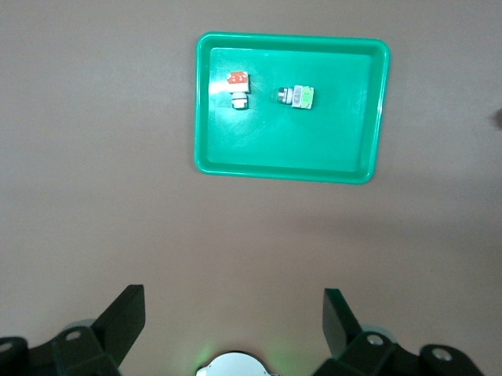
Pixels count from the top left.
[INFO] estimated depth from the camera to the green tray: 58 cm
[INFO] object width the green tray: 34 cm
